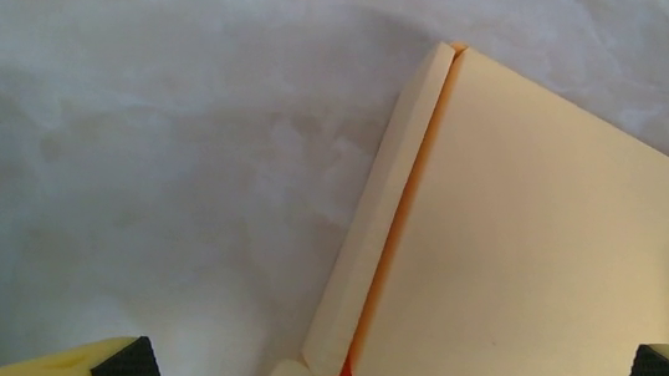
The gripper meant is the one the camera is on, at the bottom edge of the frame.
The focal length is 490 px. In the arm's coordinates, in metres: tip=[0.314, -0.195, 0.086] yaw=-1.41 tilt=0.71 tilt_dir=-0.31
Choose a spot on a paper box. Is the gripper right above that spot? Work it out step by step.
Paper box: at (549, 283)
Going straight down, the gripper lands at: (347, 343)
Gap right in the image ≈ 0.059 m
Gap up in the image ≈ 0.015 m
Image right, in the arm's axes = (cos(yaw), sin(yaw)) = (cos(-1.41), sin(-1.41)) = (0.160, -0.987)
Image up, in the arm's axes = (-sin(yaw), cos(yaw)) = (0.987, 0.160)
Move = gap right × image right + gap up × image up = 0.059 × (0.160, -0.987) + 0.015 × (0.987, 0.160) = (0.024, -0.056) m
New position = tip + move = (0.314, -0.195) + (0.024, -0.056) = (0.338, -0.251) m
Length of the move = √(0.024² + (-0.056)²) = 0.061 m
Lined up (within 0.02 m)? 0.061 ≥ 0.02, so no
